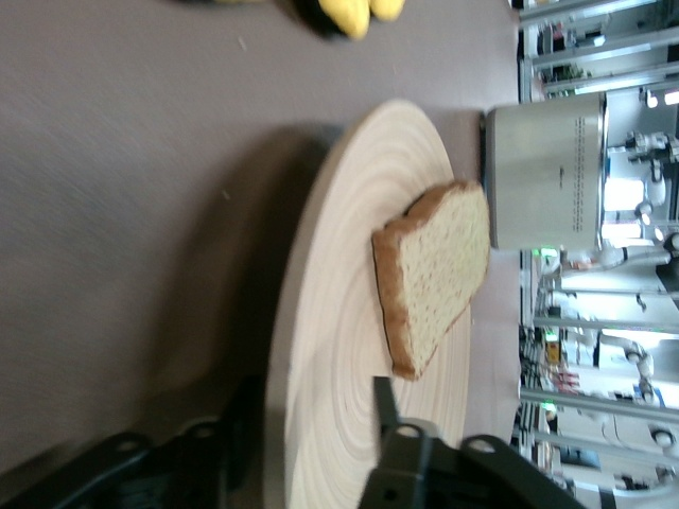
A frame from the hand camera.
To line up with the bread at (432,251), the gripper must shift right.
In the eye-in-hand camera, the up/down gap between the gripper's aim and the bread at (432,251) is 56 millimetres up.
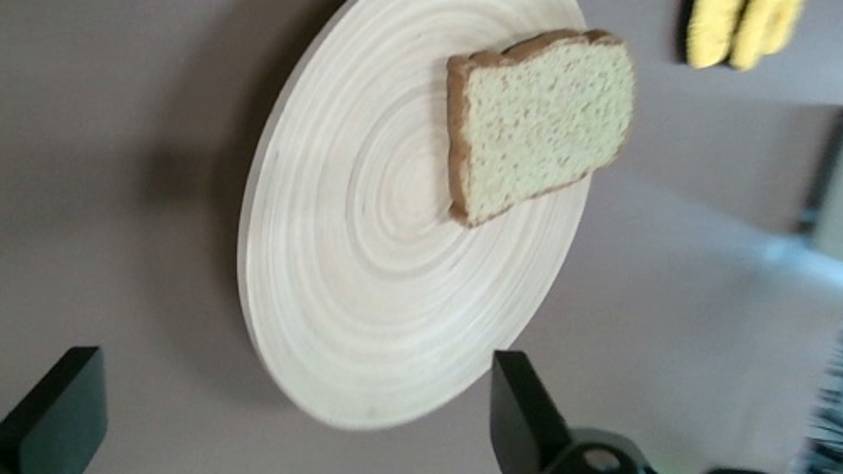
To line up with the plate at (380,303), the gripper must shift right.
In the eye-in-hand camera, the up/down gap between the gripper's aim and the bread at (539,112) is 57 millimetres up.
